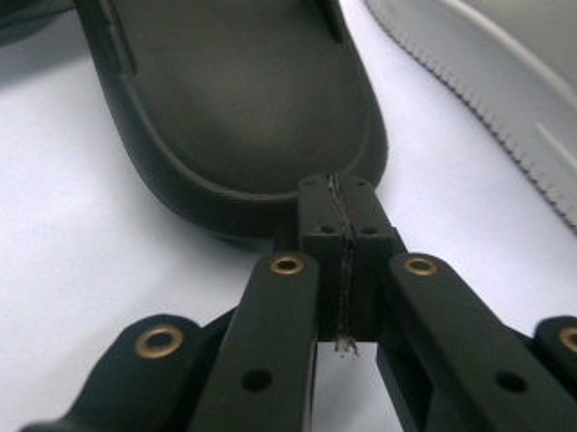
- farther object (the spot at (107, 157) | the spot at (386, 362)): spot at (107, 157)
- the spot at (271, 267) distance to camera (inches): 3.0
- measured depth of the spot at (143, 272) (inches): 5.0
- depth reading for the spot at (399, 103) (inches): 6.8
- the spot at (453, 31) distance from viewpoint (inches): 6.4
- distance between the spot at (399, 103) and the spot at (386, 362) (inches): 5.0
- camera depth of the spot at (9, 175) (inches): 5.6
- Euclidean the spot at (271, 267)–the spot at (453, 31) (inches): 5.6
